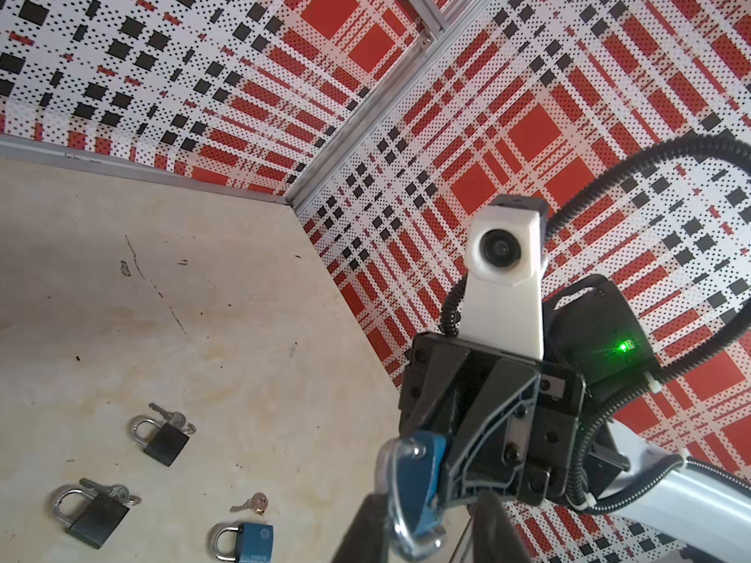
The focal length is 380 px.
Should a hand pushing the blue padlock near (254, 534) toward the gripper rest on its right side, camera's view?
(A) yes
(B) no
B
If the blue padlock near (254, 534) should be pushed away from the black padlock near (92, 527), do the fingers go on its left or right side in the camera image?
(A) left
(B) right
A
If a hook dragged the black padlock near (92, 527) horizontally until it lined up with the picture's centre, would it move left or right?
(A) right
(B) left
A
